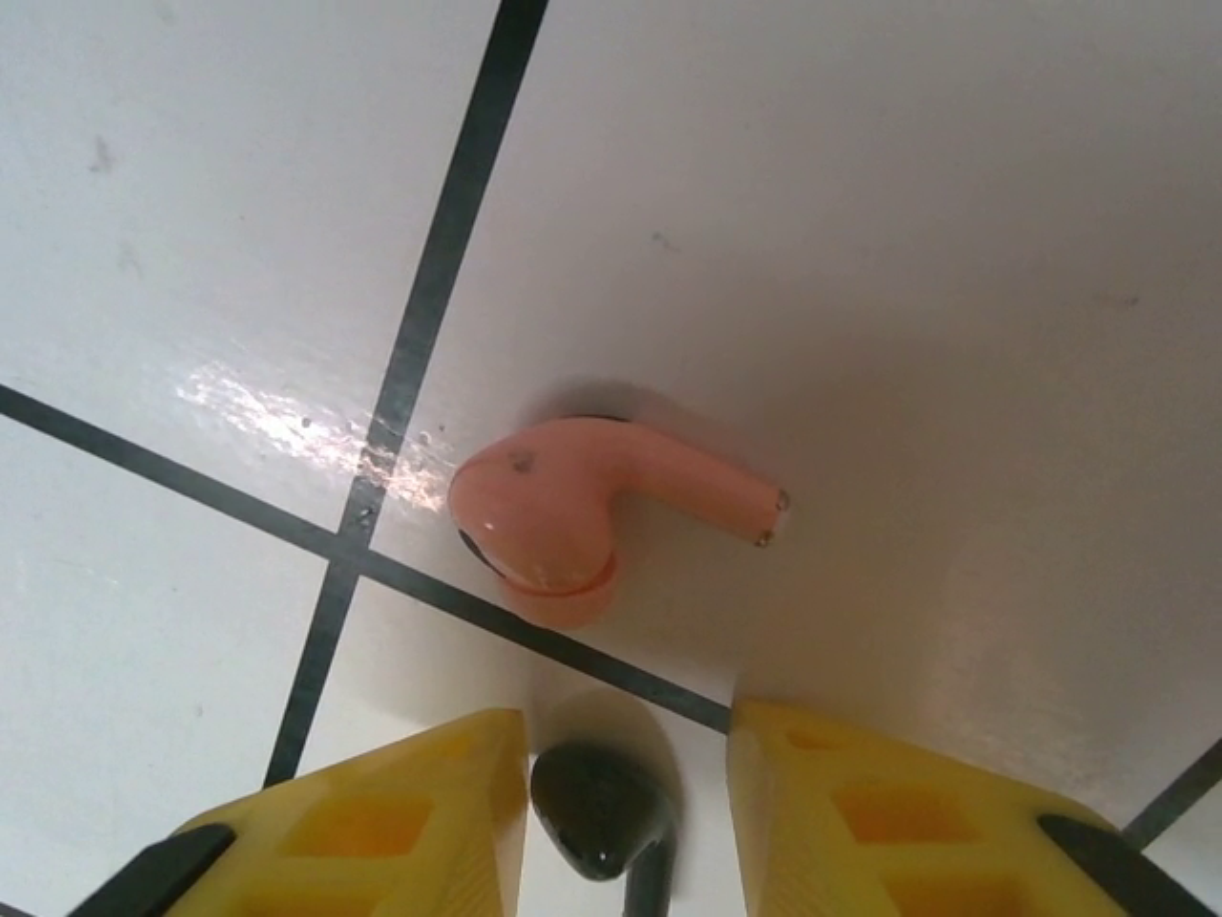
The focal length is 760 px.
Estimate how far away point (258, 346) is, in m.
0.080
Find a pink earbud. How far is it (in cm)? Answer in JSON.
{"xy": [531, 497], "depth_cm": 6.9}
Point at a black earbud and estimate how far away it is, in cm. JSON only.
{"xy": [600, 807], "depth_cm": 8.9}
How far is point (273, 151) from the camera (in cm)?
7.2
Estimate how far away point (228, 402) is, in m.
0.083
